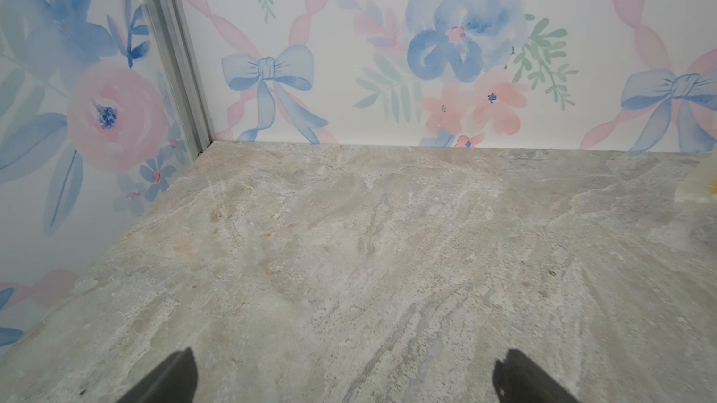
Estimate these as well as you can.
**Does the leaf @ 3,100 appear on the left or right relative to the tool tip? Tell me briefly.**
Left, as far as I can tell.

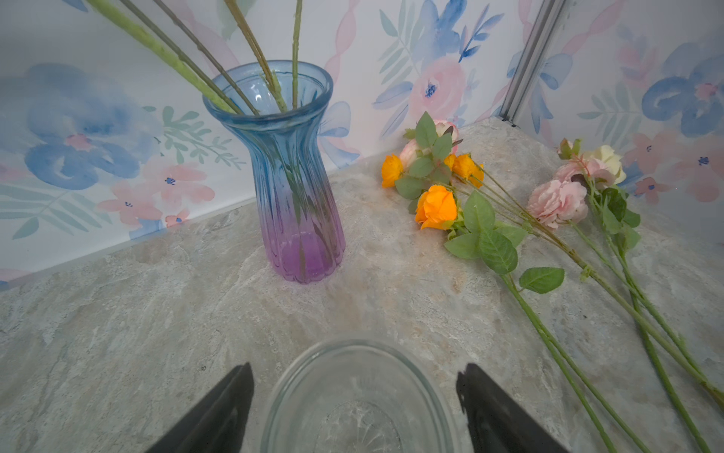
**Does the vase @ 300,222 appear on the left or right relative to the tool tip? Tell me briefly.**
Left, as far as I can tell.

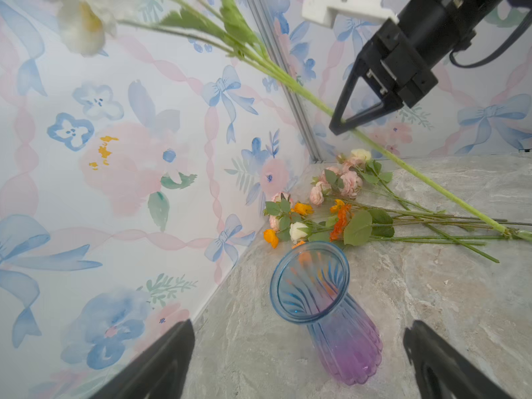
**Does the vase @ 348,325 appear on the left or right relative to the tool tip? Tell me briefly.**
Right, as far as I can tell.

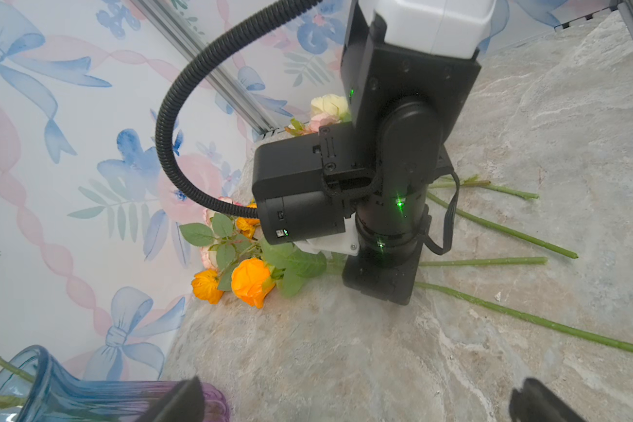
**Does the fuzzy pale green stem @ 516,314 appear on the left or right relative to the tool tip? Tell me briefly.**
Right, as far as I can tell.

